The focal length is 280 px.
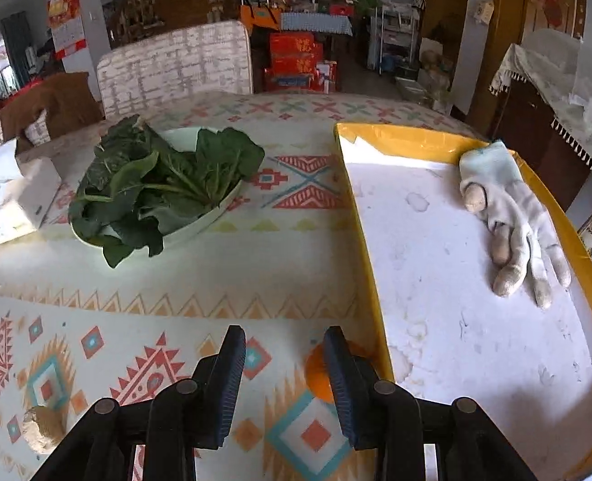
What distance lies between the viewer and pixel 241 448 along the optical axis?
4.36 inches

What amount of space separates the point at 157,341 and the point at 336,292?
0.12 metres

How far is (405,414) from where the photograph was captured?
6.1cm

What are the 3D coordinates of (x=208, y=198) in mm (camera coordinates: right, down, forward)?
(-60, -29, 183)

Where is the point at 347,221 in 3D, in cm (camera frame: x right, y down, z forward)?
(4.0, -1.5, 21.5)

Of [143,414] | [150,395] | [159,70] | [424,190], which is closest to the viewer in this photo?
[143,414]

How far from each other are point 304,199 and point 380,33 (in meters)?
3.66

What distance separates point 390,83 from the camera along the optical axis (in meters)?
2.65

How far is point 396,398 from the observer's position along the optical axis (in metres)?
0.07

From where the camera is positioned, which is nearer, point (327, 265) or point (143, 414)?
point (143, 414)

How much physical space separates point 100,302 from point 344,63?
367.4 cm

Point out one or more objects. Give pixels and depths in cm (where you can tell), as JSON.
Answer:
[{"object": "pale glove", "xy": [509, 225], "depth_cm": 18.6}, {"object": "loose orange", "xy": [318, 373]}, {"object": "yellow tray", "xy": [361, 230]}, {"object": "tissue box", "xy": [7, 202]}]

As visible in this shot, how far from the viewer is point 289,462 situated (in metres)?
0.11

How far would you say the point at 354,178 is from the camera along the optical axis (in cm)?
24.6

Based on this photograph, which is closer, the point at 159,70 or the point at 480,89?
the point at 159,70

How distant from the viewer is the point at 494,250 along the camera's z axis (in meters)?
0.19

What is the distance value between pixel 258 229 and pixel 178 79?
59.0 centimetres

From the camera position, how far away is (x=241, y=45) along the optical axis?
54.6 cm
